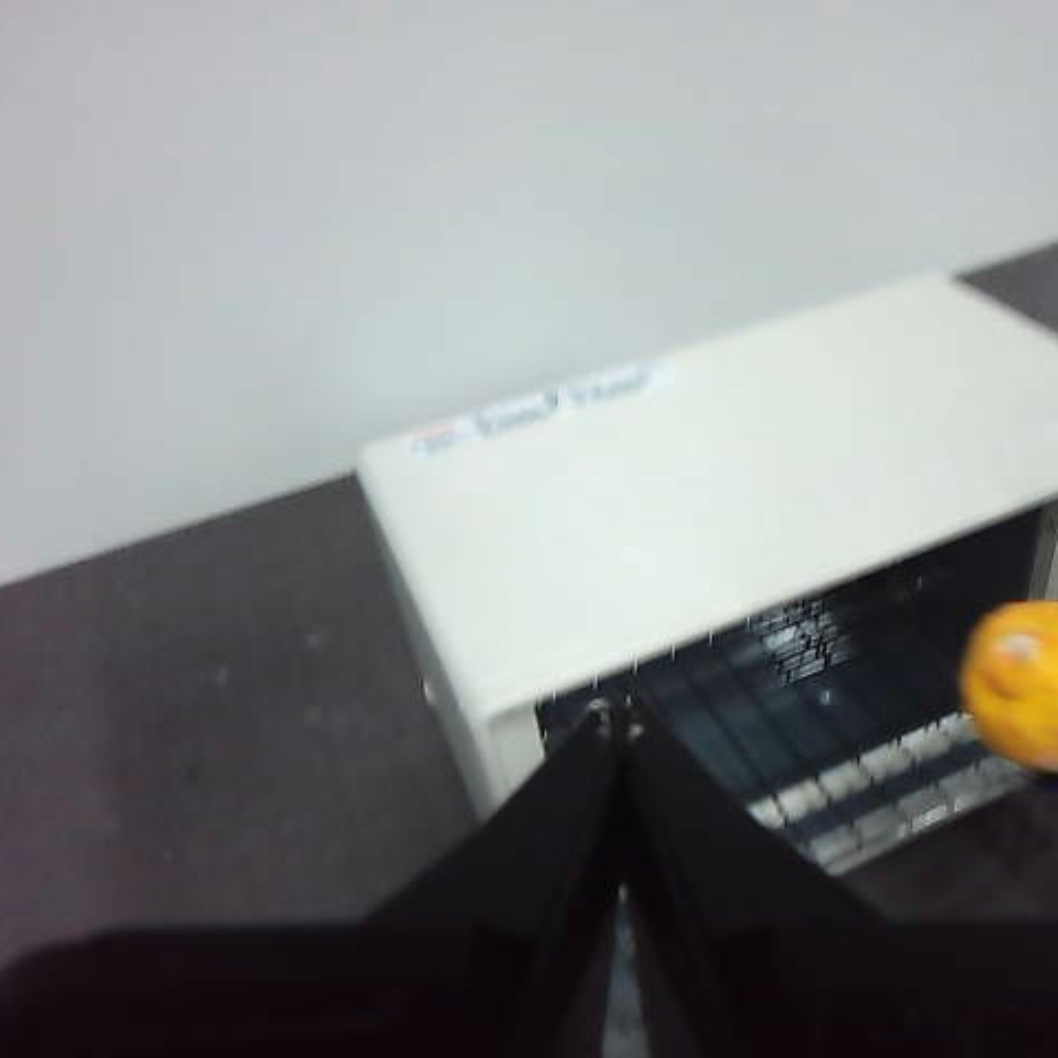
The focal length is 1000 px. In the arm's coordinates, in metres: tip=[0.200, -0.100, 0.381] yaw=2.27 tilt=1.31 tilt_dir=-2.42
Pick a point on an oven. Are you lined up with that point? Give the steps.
Oven: at (779, 463)
Spot straight below the gripper: below the image
Gap right in the image ≈ 0.059 m
Gap up in the image ≈ 0.308 m
Image right, in the arm's axes = (cos(yaw), sin(yaw)) = (cos(2.27), sin(2.27)) = (-0.644, 0.765)
Image up, in the arm's axes = (-sin(yaw), cos(yaw)) = (-0.765, -0.644)
Move = gap right × image right + gap up × image up = 0.059 × (-0.644, 0.765) + 0.308 × (-0.765, -0.644) = (-0.274, -0.153) m
Target = tip + move = (0.200, -0.100) + (-0.274, -0.153) = (-0.074, -0.253) m
Distance to move = √((-0.274)² + (-0.153)²) = 0.314 m
Lined up (within 0.02 m)? 0.314 ≥ 0.02, so no
